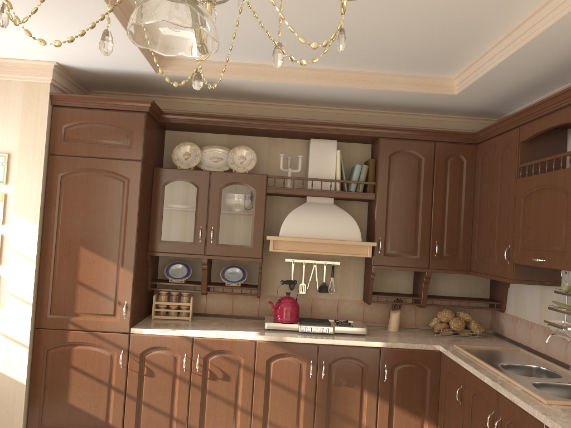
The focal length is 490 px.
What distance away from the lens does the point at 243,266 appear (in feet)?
12.5

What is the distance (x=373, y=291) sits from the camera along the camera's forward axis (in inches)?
150

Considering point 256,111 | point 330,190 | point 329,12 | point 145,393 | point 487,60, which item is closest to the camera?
point 329,12

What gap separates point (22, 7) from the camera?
2.35 meters

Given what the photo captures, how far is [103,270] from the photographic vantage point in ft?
10.4

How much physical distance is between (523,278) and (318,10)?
1943mm

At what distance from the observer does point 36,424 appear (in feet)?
10.3

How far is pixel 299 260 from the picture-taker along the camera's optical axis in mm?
3787

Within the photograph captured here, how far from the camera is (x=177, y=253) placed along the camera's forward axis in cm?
349

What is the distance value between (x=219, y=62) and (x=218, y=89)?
320 millimetres

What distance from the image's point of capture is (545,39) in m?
2.34

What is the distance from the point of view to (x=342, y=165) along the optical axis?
3643 millimetres

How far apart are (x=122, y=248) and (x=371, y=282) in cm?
173

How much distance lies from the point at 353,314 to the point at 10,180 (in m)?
2.57

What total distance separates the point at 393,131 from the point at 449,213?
71 centimetres

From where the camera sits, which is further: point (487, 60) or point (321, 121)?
point (321, 121)

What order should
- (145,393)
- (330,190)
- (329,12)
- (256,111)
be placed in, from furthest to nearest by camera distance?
(256,111) > (330,190) > (145,393) > (329,12)

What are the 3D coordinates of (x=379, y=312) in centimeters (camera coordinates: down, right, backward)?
(76, 72, -381)

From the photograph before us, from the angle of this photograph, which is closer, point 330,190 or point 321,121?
point 330,190

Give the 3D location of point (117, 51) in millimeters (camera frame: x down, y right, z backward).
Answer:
(-945, -974, -2874)

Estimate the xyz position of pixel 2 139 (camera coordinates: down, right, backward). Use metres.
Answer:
(-0.47, -1.80, -3.15)

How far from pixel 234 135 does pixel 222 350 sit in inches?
63.9
